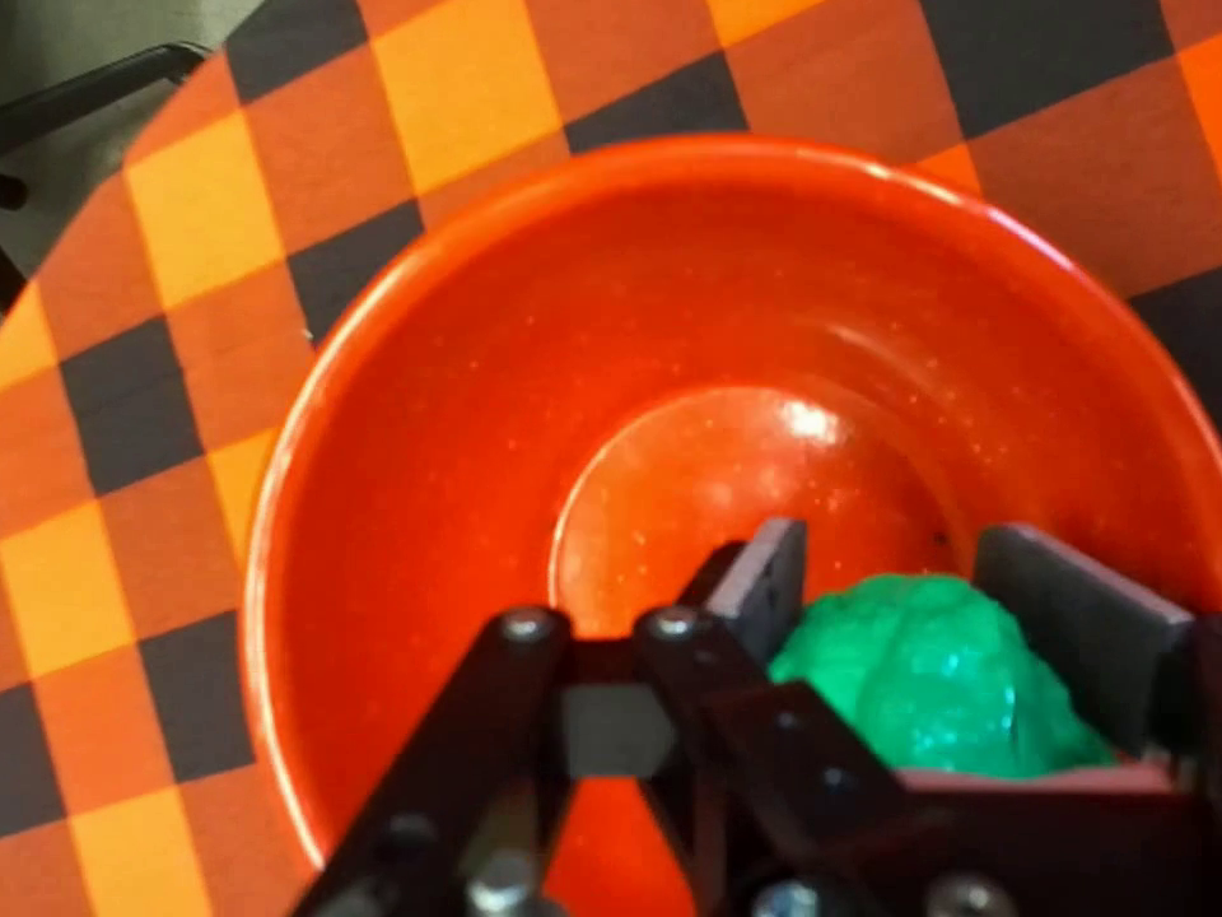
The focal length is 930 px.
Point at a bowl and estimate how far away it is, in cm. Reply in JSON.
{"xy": [732, 333], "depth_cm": 18.8}
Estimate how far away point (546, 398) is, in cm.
19.3
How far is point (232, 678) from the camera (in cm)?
25.2
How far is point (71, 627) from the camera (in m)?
0.27
